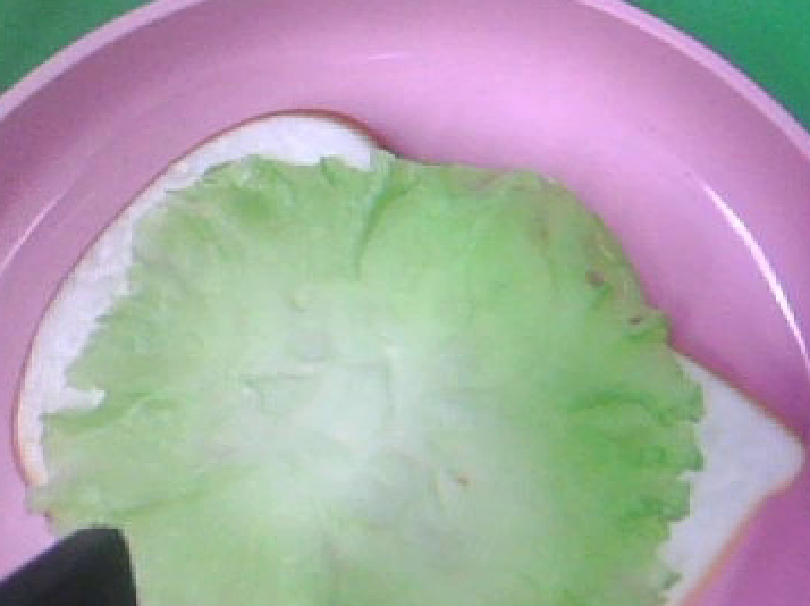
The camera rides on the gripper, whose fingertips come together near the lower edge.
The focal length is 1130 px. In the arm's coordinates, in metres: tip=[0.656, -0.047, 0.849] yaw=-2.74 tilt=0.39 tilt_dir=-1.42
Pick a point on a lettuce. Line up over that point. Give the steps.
Lettuce: pixel (377, 473)
Where the gripper would land: (485, 468)
Error right in the image ≈ -0.020 m
Error up in the image ≈ -0.001 m
Image right, in the arm's axes = (cos(yaw), sin(yaw)) = (cos(-2.74), sin(-2.74)) = (-0.920, -0.391)
Image up, in the arm's axes = (-sin(yaw), cos(yaw)) = (0.391, -0.920)
Move = error right × image right + error up × image up = -0.020 × (-0.920, -0.391) + (-0.001) × (0.391, -0.920) = (0.018, 0.009) m
Goal = tip + move = (0.656, -0.047) + (0.018, 0.009) = (0.674, -0.038) m
Distance to move = √(0.018² + 0.009²) = 0.02012 m
Lined up before moving (within 0.02 m)? 0.02012 ≥ 0.02, so no
